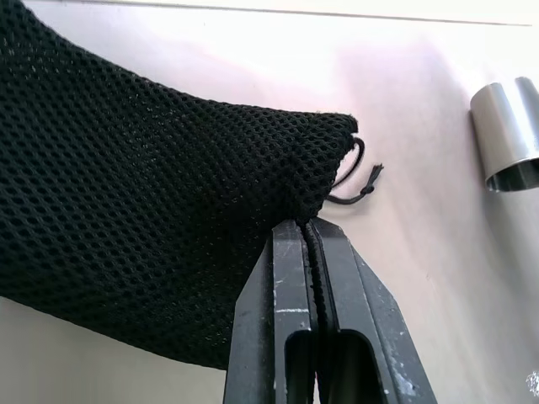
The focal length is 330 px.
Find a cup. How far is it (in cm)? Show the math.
Location: (509, 135)
Edges: (504, 87), (504, 191)
Span in pixels = 191 - 87 = 104 px
Physical span ≈ 8.8 cm
Depth = focal length * physical span / span in pixels = 330 * 8.8 / 104 = 27.9 cm
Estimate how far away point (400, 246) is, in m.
0.21
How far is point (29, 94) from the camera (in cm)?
10.2
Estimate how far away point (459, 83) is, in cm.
30.4
